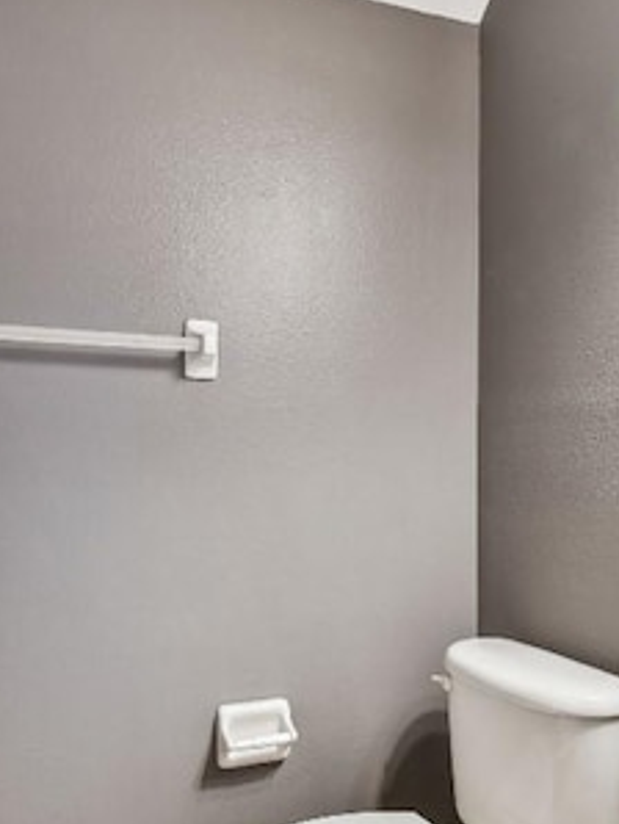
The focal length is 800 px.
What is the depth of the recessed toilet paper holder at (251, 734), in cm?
159.8
